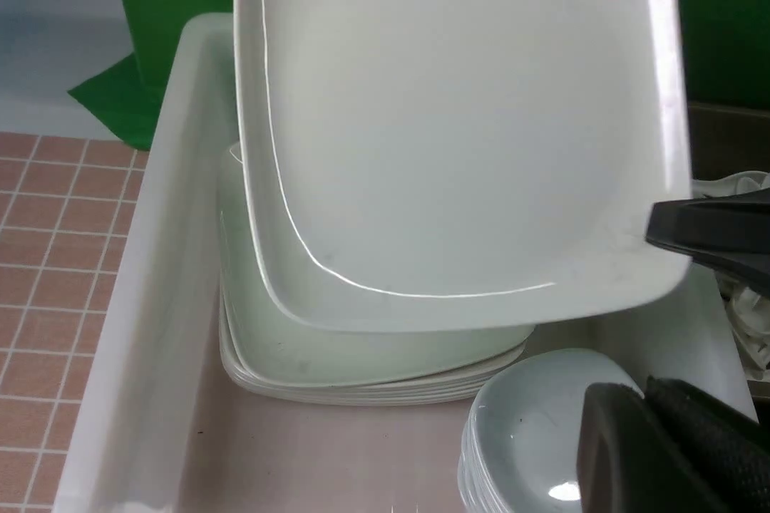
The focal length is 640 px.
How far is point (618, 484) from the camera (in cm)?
9.1
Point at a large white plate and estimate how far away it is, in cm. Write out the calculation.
Pixel: (463, 127)
Edges: (245, 166), (688, 166)
Apparent size = 688 - 245 = 443 px
Actual size: about 24.6 cm
Depth = focal length * actual size / apparent size = 640 * 24.6 / 443 = 35.5 cm
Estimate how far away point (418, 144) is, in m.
0.355
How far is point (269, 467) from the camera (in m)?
0.494
